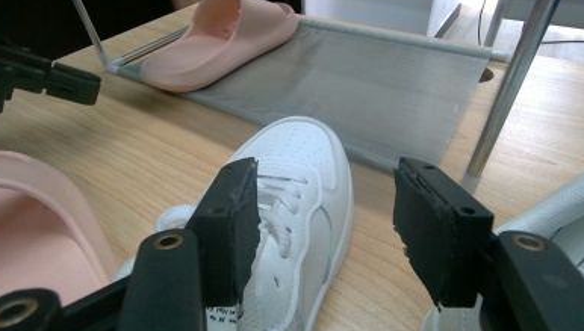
Order pixel column 217, row 286 and pixel column 112, row 114 by distance to the camera: which is closest?
(A) pixel column 112, row 114 (B) pixel column 217, row 286
(B) pixel column 217, row 286
Order pixel column 47, row 44 and pixel column 29, row 204 by distance to the camera: which is closest?
(A) pixel column 29, row 204 (B) pixel column 47, row 44
(A) pixel column 29, row 204
Order pixel column 409, row 14 and pixel column 392, row 293 by distance to the camera: which is closest?
(A) pixel column 392, row 293 (B) pixel column 409, row 14
(A) pixel column 392, row 293
What's the camera depth reading for pixel column 309, row 35?
(A) 4.5 in (B) 9.3 in (C) 19.5 in (D) 2.1 in
(C) 19.5 in
What's the spatial distance between pixel column 409, row 14 and pixel column 29, row 204?
(A) 15.6 in (B) 32.7 in (C) 68.7 in
(C) 68.7 in
